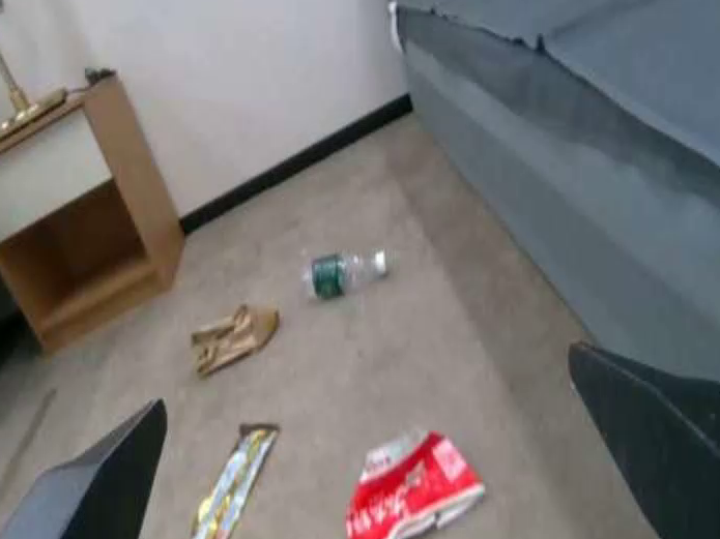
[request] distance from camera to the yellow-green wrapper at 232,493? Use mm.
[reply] I'd estimate 714 mm.
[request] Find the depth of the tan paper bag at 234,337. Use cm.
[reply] Depth: 97.5 cm.
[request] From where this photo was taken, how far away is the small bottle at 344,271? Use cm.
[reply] 99.0 cm, roughly.
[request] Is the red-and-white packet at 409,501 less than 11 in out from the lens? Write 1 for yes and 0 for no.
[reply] 0
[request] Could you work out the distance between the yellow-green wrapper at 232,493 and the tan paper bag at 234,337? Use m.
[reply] roughly 0.304 m
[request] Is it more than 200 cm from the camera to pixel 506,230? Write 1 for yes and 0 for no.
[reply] 0
